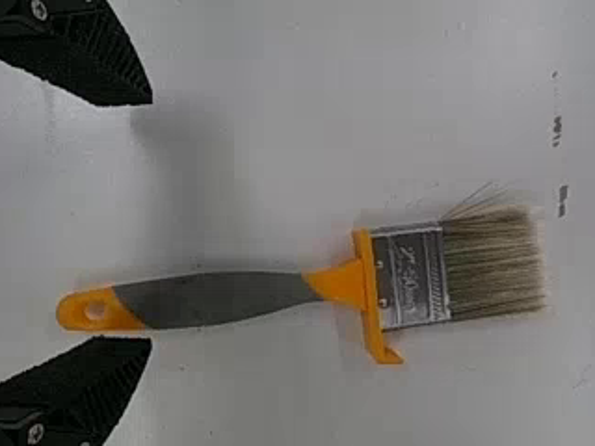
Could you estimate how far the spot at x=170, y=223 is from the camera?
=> approx. 0.19 m
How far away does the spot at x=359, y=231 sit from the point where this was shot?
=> approx. 0.19 m
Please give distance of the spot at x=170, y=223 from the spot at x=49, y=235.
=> approx. 0.06 m
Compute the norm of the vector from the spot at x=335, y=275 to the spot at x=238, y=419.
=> approx. 0.09 m
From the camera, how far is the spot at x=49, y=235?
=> approx. 0.19 m
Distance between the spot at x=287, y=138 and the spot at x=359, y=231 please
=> approx. 0.06 m
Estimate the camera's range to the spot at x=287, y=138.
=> approx. 0.20 m
